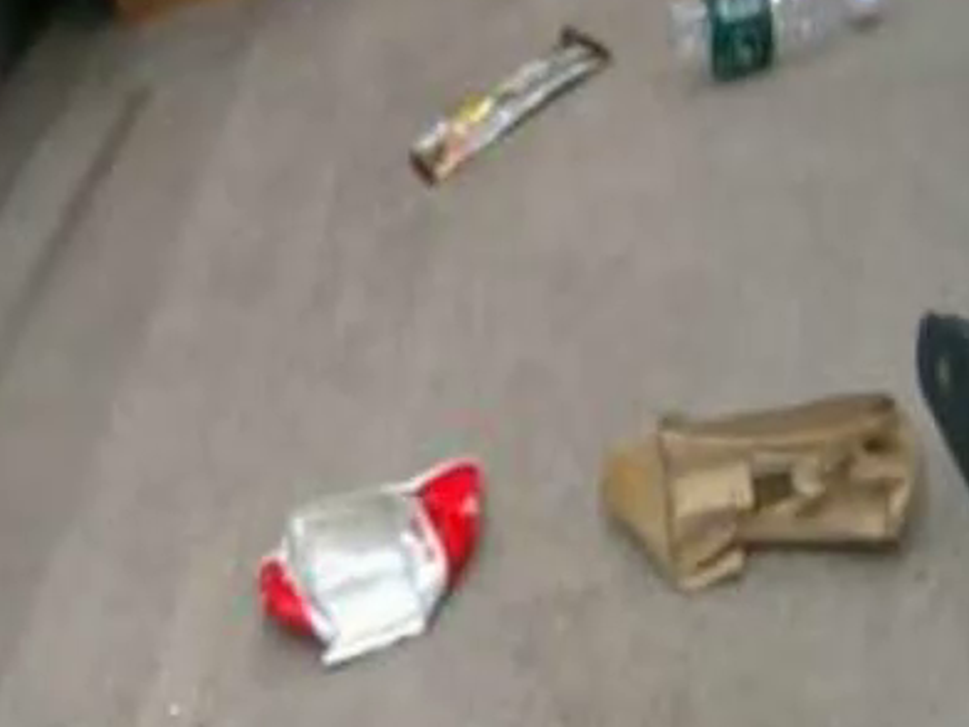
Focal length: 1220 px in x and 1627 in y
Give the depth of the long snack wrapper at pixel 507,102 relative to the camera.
1.200 m
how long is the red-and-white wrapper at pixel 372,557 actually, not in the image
0.148 m
